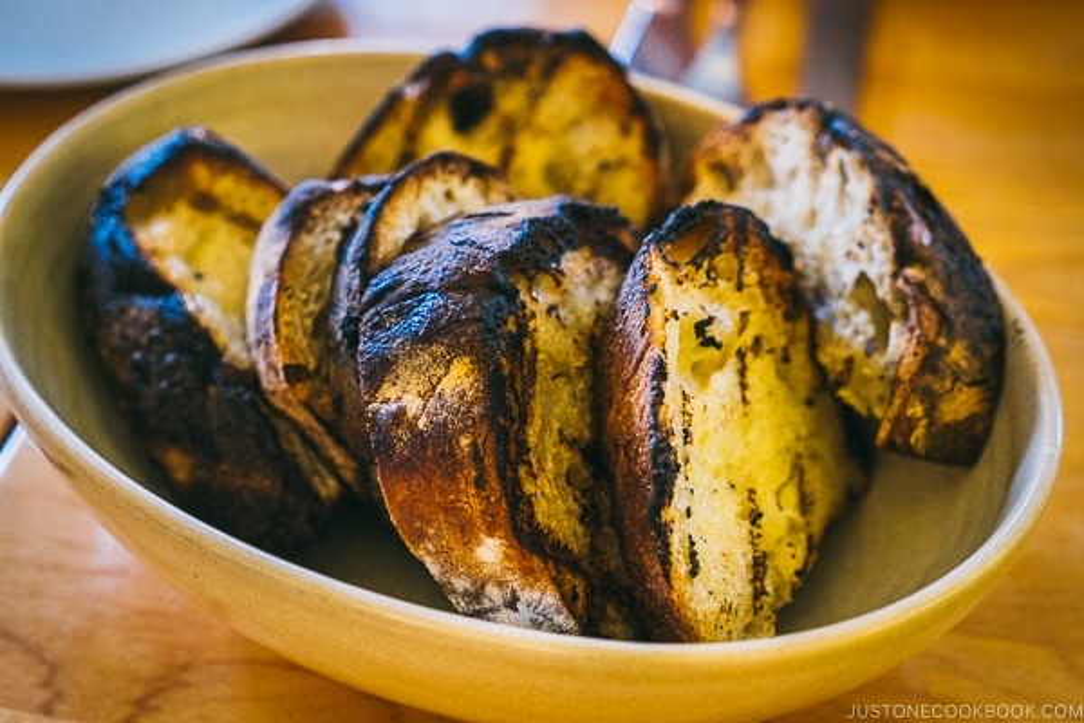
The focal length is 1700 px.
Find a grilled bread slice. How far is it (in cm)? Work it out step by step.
Pixel: (499, 409)
Edge pixels: (485, 210), (521, 626)
Size in the image = √((521 - 485)² + (626 - 210)²) = 418 px
True size ≈ 9.0 cm
Distance = focal length · true size / size in the image = 1700 · 9.0 / 418 = 36.6 cm
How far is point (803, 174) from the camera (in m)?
0.446
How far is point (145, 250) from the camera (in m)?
0.435
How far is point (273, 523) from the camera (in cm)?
41.0
